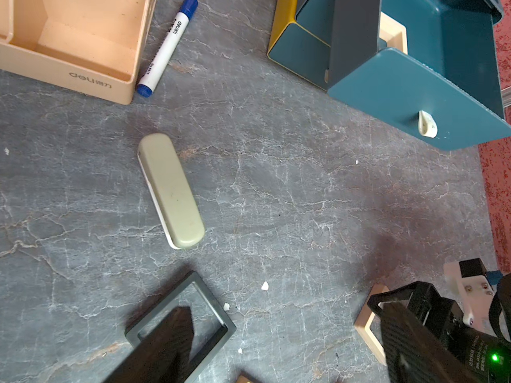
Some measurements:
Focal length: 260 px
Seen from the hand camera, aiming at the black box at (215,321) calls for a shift down.
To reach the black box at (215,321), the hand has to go left.
